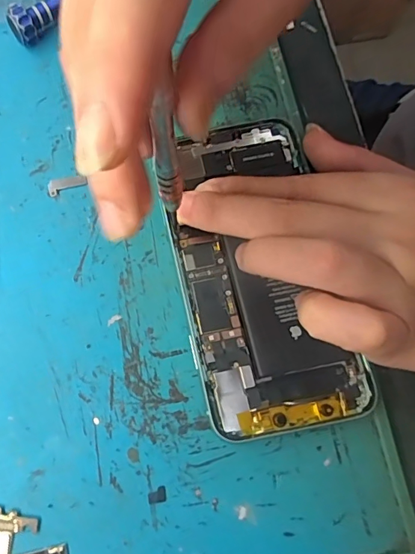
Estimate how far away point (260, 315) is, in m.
0.204
